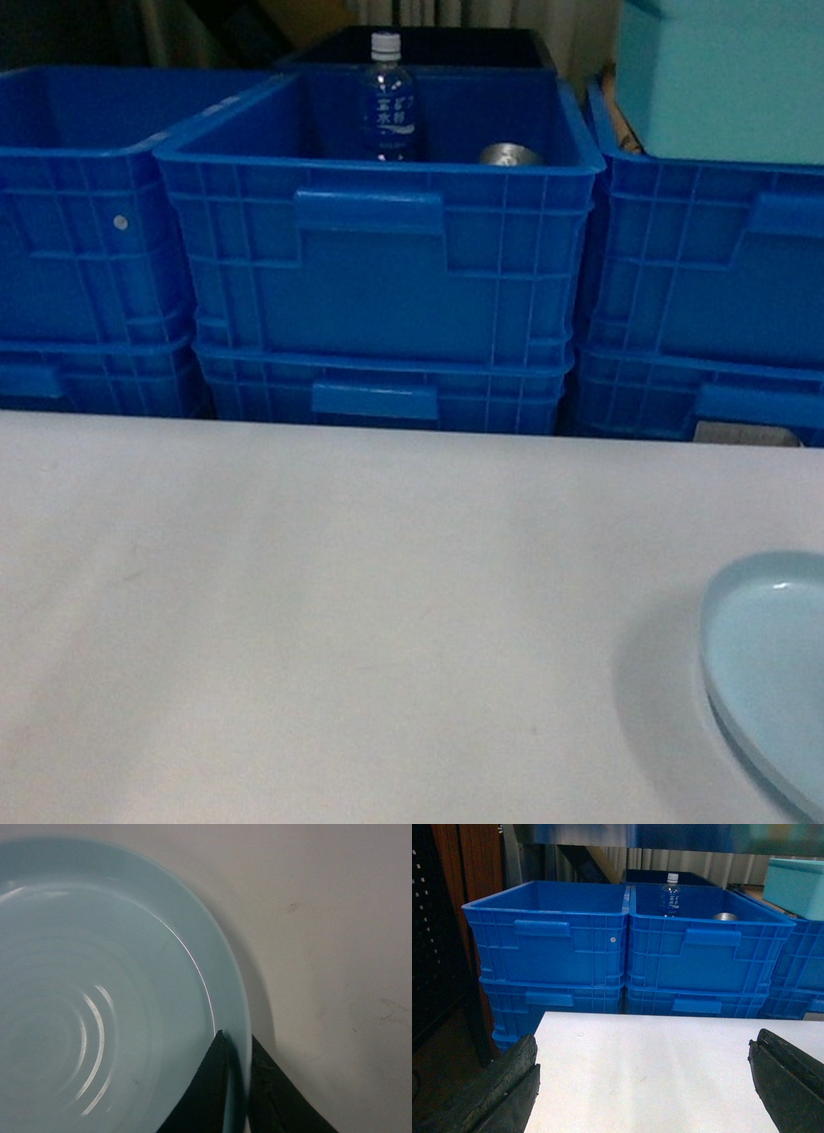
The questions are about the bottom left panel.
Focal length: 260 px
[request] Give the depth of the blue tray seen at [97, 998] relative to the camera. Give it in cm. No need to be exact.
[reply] 11 cm
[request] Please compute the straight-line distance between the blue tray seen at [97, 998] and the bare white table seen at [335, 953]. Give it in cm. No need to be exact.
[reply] 10 cm
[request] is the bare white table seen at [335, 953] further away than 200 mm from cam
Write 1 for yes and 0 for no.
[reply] 0
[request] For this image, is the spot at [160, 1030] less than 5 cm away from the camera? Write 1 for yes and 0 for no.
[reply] 0
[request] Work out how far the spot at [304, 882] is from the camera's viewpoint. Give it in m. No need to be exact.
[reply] 0.12 m
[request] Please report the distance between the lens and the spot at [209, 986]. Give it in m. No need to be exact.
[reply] 0.11 m
